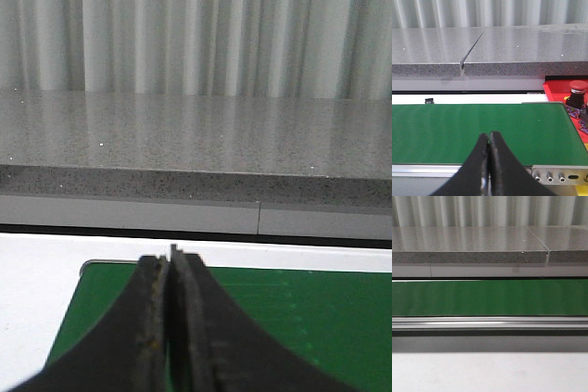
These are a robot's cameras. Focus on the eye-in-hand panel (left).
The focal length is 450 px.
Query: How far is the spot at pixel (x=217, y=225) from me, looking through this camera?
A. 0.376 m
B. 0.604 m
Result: B
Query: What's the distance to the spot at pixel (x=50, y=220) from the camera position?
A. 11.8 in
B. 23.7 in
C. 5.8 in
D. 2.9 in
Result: B
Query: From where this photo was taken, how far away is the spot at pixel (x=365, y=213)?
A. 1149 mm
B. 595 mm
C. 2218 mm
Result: B
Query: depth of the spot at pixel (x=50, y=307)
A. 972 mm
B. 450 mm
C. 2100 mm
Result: B
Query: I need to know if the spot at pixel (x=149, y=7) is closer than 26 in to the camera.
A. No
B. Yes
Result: A
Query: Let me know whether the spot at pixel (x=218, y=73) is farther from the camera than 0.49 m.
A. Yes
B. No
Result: A
